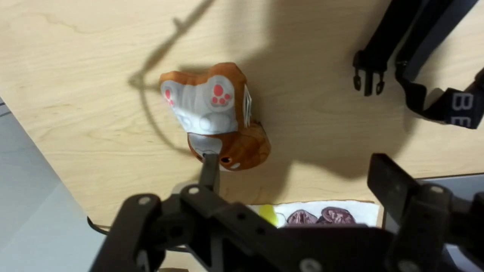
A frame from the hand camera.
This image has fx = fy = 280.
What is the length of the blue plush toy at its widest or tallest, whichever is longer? No blue plush toy in this image
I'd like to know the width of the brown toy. About 7 cm
